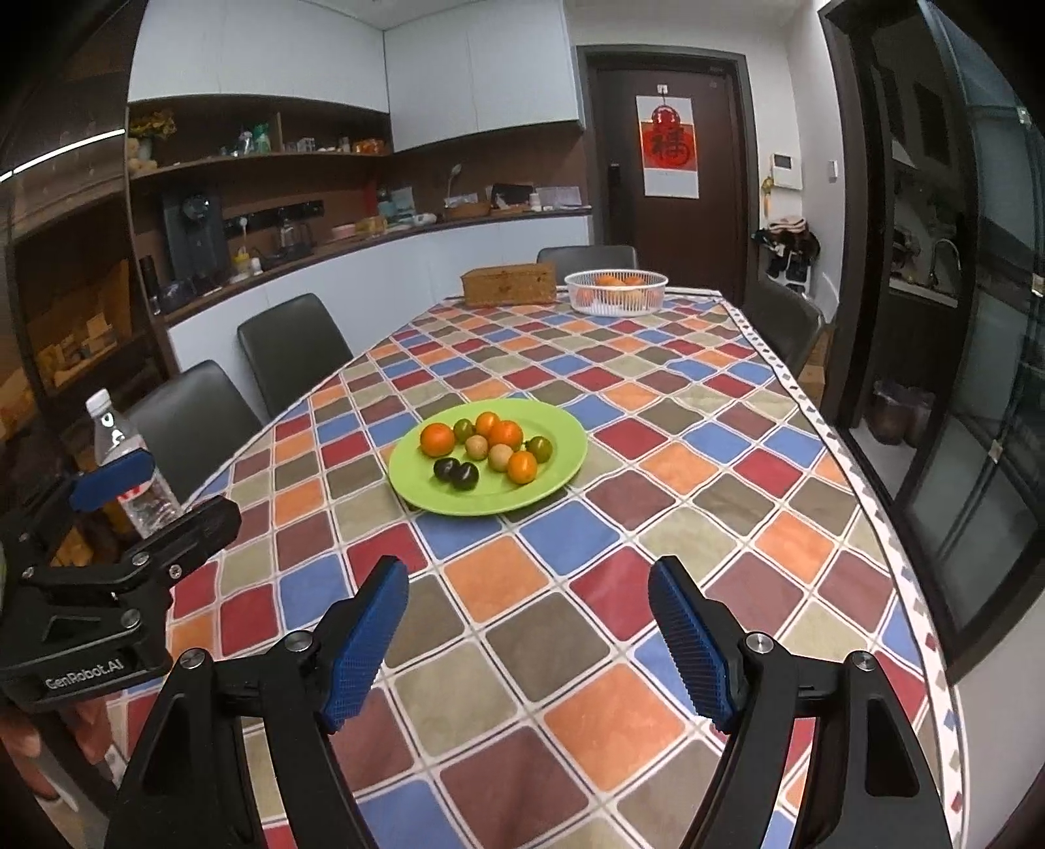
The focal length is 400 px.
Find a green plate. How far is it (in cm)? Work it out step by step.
Pixel: (495, 494)
Edges: (389, 470), (587, 445)
Size in pixels = √((587 − 389)² + (470 − 445)²) = 200 px
Physical size ≈ 21.6 cm
Depth = focal length × physical size / size in pixels = 400 × 21.6 / 200 = 43.2 cm
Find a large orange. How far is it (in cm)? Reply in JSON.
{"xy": [506, 432], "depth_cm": 43.7}
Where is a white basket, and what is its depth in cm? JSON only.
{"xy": [589, 296], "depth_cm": 87.0}
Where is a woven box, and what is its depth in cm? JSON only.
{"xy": [506, 284], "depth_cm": 102.9}
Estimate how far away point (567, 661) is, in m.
0.25
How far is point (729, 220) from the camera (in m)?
1.93
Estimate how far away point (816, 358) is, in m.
1.64
